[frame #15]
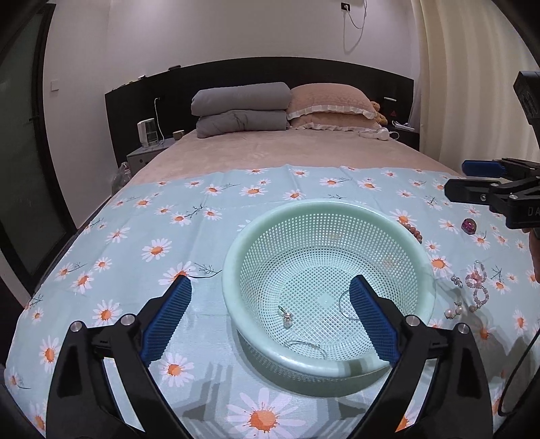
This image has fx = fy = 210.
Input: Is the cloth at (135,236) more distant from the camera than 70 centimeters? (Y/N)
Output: N
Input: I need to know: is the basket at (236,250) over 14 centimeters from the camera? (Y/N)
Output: Y
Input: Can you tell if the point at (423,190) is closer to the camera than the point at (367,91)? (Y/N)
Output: Y
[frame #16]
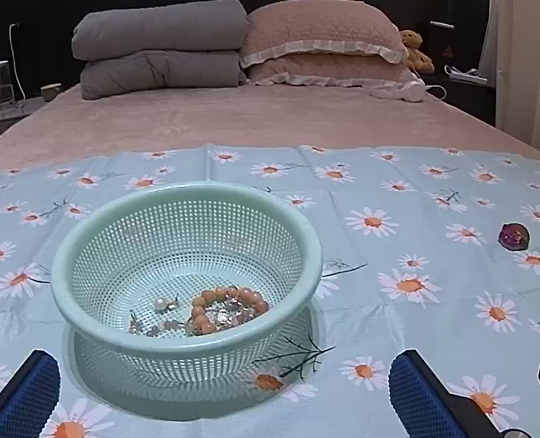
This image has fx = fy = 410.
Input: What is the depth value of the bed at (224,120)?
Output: 95.4 centimeters
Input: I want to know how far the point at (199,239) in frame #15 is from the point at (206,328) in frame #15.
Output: 16.3 centimeters
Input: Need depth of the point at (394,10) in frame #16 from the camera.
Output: 174.9 centimeters
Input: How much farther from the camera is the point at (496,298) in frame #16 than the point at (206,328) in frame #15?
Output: 17.8 centimeters
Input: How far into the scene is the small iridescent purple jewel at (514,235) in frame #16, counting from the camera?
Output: 46.1 centimeters
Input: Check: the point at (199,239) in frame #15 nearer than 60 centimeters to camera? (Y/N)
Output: Y
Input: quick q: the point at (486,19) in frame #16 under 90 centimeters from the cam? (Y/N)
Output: N
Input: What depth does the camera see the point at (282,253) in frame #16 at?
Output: 35.8 centimeters
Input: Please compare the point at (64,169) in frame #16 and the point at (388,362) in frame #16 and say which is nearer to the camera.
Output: the point at (388,362) in frame #16
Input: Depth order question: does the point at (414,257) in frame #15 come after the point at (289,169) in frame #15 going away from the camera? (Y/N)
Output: N
